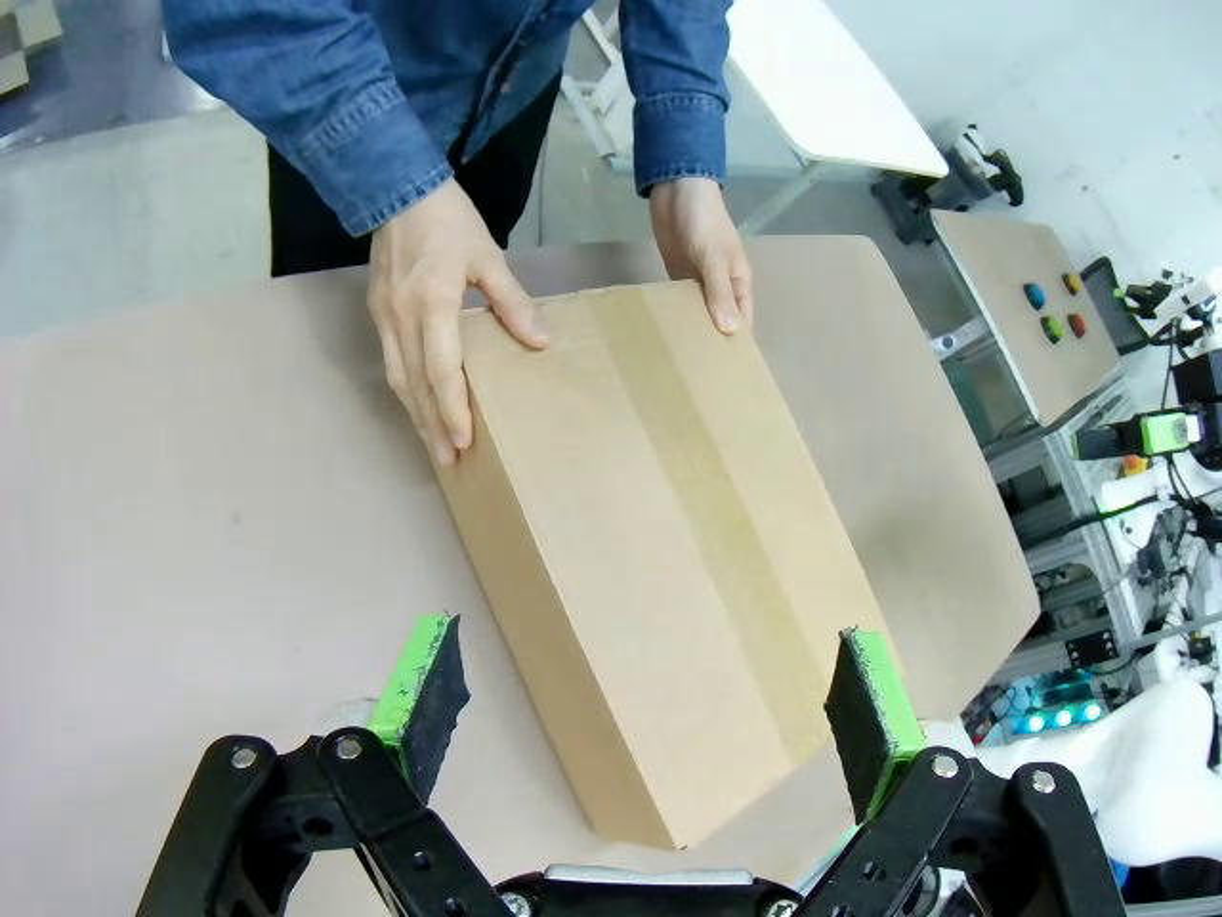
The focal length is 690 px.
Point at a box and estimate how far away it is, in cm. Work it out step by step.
Pixel: (669, 568)
Opposite edges: (550, 300), (765, 790)
Size in pixels = sqrt((765 - 550)^2 + (790 - 300)^2) = 535 px
Real size ≈ 34.6 cm
Depth = focal length * real size / size in pixels = 690 * 34.6 / 535 = 44.6 cm
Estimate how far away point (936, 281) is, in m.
2.771
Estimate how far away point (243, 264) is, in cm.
129.5
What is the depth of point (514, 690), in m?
0.452
